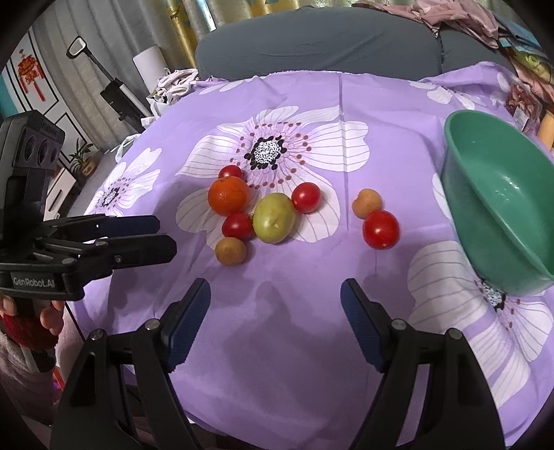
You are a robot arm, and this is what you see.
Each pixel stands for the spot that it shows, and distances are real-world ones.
Query: Between point [174, 340] and point [154, 186], how far is it? Tell me briefly.
Result: approx 27.4 cm
Query: Give the depth of point [327, 199] relative to the camera. Tell me briefly.
Result: 19.9 cm from the camera.
Query: Nearer to camera: point [313, 279], or point [174, 340]? Answer in a sentence.
Result: It's point [174, 340].
Query: Measure point [417, 105] to point [310, 228], straight line. Tell me briefly.
Result: approx 31.5 cm
Query: Which has the lower depth value, point [158, 209] or point [417, 105]? Answer in a sentence.
Result: The closer one is point [158, 209].
Query: How much farther away does point [154, 186] sit than point [310, 228]? Tell me briefly.
Result: 8.7 cm farther.
